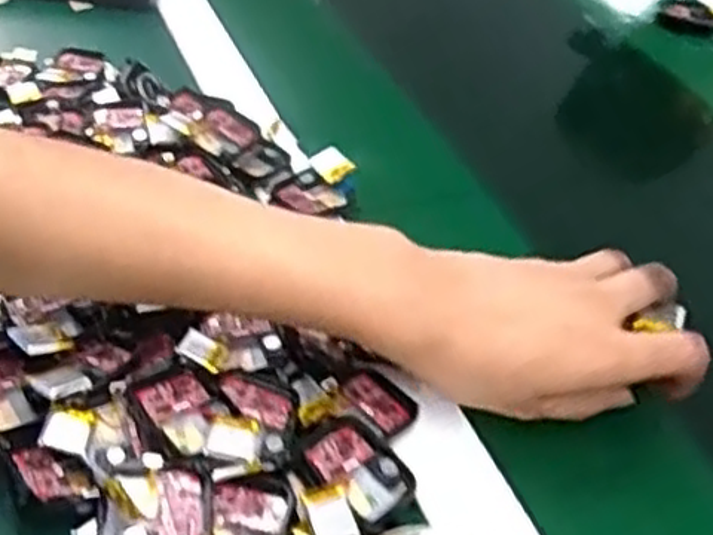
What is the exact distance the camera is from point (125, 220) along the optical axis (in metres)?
0.333

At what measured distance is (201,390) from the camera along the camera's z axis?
1.273ft

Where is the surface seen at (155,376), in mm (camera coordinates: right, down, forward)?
(-84, 45, 384)

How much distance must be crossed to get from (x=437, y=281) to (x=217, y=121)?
0.206 metres

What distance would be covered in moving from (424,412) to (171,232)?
152mm

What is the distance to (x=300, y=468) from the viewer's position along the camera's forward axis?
39.0 cm

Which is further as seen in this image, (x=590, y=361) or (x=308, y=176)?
(x=308, y=176)

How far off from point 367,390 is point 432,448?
3.7cm

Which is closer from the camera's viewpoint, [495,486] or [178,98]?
[495,486]

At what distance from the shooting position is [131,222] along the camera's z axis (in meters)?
0.333

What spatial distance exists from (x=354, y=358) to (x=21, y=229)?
0.178m

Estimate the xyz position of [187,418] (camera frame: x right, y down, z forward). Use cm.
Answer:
(-6.8, 6.1, 37.7)

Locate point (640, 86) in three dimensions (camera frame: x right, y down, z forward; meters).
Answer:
(0.378, -0.248, 1.346)

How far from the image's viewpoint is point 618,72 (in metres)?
1.359

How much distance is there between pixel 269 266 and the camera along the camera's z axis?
0.359 meters

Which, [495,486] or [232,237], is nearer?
[232,237]

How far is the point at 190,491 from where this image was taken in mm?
360

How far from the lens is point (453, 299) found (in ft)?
1.309

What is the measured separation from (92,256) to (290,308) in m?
0.082

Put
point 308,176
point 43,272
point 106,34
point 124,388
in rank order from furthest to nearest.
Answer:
point 106,34 → point 308,176 → point 124,388 → point 43,272

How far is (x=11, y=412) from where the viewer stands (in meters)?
0.379

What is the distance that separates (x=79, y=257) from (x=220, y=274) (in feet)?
0.177

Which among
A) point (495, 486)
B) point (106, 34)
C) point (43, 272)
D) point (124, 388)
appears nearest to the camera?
point (43, 272)
